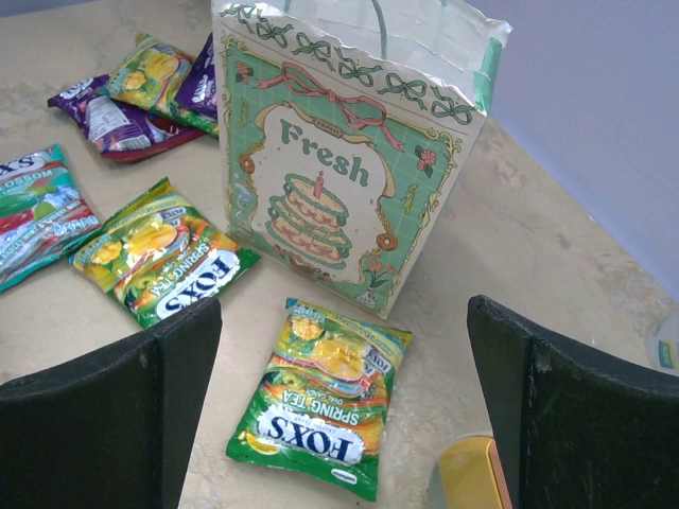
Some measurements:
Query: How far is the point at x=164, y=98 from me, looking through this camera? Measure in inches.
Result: 20.1 inches
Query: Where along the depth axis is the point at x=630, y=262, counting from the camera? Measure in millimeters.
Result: 546 millimeters
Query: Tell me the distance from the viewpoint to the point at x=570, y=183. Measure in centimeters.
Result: 59.4 centimeters
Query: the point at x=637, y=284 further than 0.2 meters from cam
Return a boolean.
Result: true
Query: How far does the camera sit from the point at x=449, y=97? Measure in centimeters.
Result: 24.8 centimeters
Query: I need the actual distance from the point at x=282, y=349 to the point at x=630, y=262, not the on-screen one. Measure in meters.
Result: 0.469 meters
